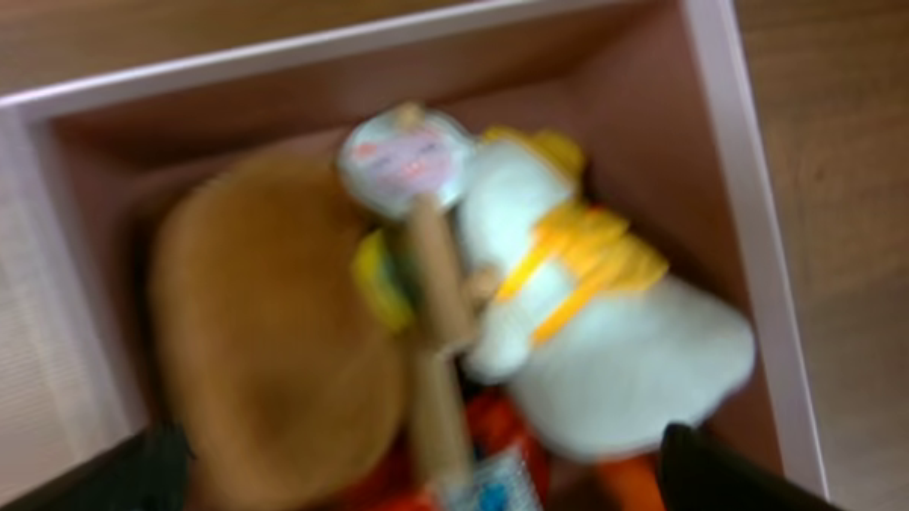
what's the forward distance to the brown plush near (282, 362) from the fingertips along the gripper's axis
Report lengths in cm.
Approximately 4.1 cm.
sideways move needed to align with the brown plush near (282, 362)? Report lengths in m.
About 0.039 m to the left, I think.
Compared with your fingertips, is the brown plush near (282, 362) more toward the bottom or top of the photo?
The brown plush near (282, 362) is nearer the top of the photo than the fingertips.
